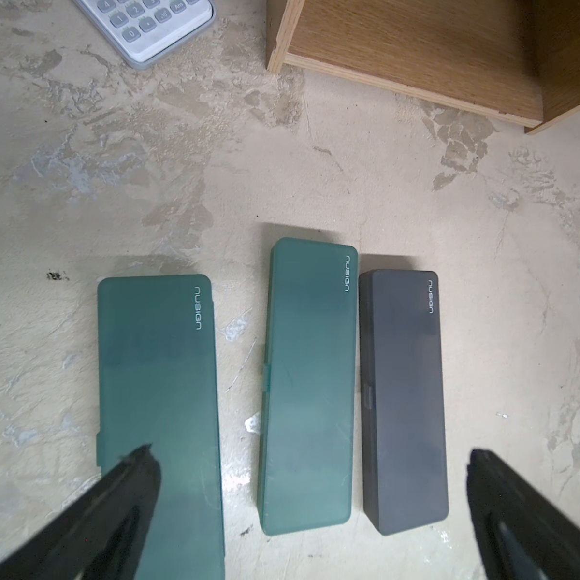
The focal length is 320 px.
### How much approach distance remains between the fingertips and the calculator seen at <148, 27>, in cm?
21.8cm

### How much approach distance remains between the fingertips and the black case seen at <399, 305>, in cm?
17.1cm

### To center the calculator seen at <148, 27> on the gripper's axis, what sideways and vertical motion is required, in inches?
4.6in left, 5.3in up

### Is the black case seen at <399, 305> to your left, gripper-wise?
No

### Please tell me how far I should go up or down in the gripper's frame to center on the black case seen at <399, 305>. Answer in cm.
5.1cm down

